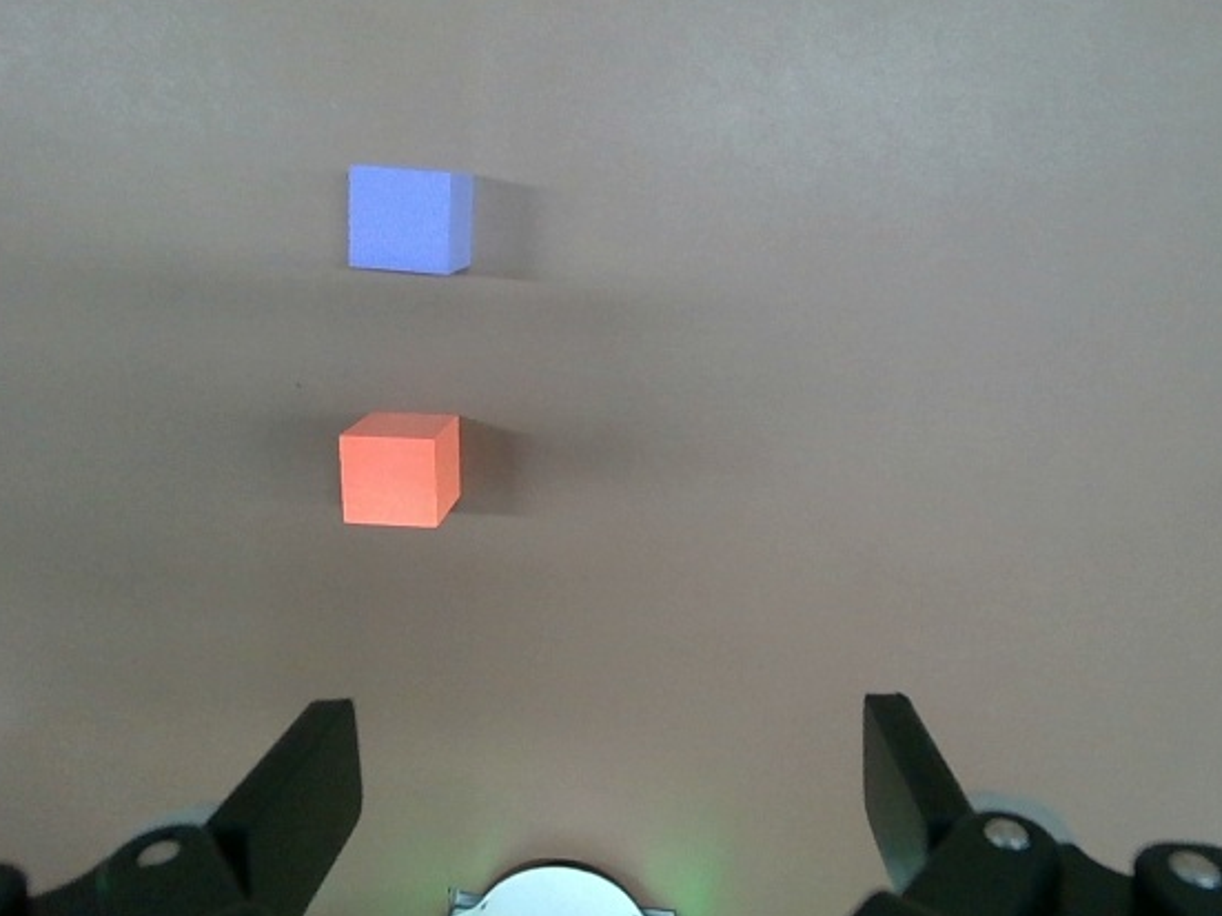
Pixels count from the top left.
Turn the image a quarter turn counterclockwise. Which of the orange block at pixel (400, 460) or the blue block at pixel (409, 216) would then be further left?
(A) the blue block
(B) the orange block
(A) the blue block
If a loop walks image rows from top to bottom, which of the orange block at pixel (400, 460) or the blue block at pixel (409, 216) does it hit first?
(A) the blue block
(B) the orange block
(A) the blue block
After a pan to centre the orange block at pixel (400, 460) that stops halfway, on which side of centre does the orange block at pixel (400, 460) remain, left or right?
(A) left
(B) right
(A) left
